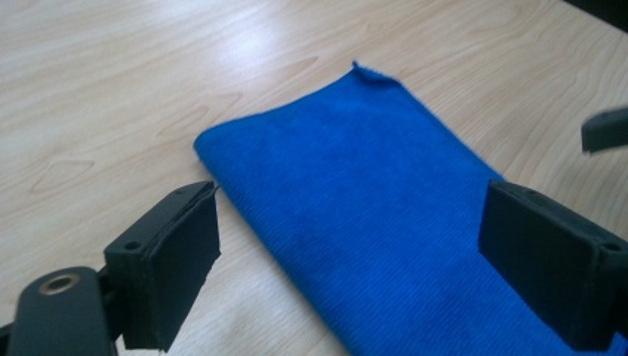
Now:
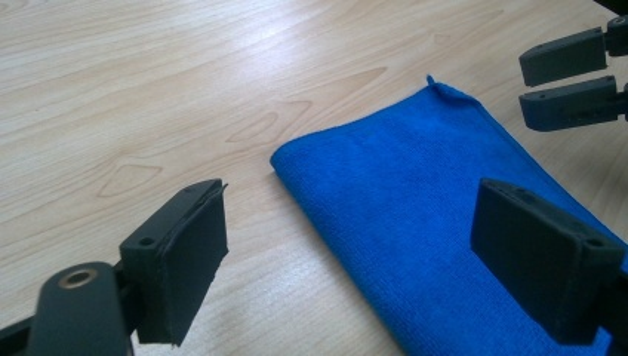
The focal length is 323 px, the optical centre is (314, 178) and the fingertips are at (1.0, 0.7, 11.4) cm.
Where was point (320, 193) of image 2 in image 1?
[234, 172]
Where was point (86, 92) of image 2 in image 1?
[23, 98]
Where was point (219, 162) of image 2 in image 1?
[150, 154]
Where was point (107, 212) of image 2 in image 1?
[39, 206]
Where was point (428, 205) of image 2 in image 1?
[345, 179]
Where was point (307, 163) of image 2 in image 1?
[224, 147]
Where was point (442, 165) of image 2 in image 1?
[361, 142]
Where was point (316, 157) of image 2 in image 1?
[234, 141]
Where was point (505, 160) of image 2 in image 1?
[424, 134]
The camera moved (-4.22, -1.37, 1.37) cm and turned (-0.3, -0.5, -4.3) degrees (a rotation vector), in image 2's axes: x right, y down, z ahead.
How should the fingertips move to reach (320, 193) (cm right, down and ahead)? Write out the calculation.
Match in image 1: (234, 172)
Lens distortion: small
With the camera's turn undone = (234, 172) rotated by (0.3, 0.5, 4.3) degrees = (238, 164)
Shift in x = 238 − 320 = -82 px
Pixels from centre = 238 − 314 = -76 px
Depth = (focal length × move right − pixels from centre × move ahead) / shift = (323 × (-4.22) − (-76) × 1.37) / (-82) = (-1363.06 − (-104.12)) / (-82) = -1258.94 / (-82) = 15.4 cm
Right of the camera = (x − centre x) × depth / focal length = (320 − 314) × 15.4 / 323 = 0.3 cm
Down from the camera = (y − centre y) × depth / focal length = (193 − 178) × 15.4 / 323 = 0.7 cm
Offset = (right, down, depth) − fingertips = (0.3, 0.7, 15.4) − (1.0, 0.7, 11.4) = (-0.7, 0.0, 4.0) cm
If I closed now, would that point be between the fingertips? no
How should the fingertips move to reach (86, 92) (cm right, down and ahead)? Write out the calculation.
Match in image 1: (23, 98)
Lens distortion: small
With the camera's turn undone = (23, 98) rotated by (0.3, 0.5, 4.3) degrees = (34, 75)
Shift in x = 34 − 86 = -52 px
Pixels from centre = 34 − 314 = -280 px
Depth = (focal length × move right − pixels from centre × move ahead) / shift = (323 × (-4.22) − (-280) × 1.37) / (-52) = (-1363.06 − (-383.6)) / (-52) = -979.46 / (-52) = 18.8 cm
Right of the camera = (x − centre x) × depth / focal length = (86 − 314) × 18.8 / 323 = -13.3 cm
Down from the camera = (y − centre y) × depth / focal length = (92 − 178) × 18.8 / 323 = -5.0 cm
Offset = (right, down, depth) − fingertips = (-13.3, -5.0, 18.8) − (1.0, 0.7, 11.4) = (-14.3, -5.7, 7.4) cm
If I closed now, would that point be between the fingertips? no
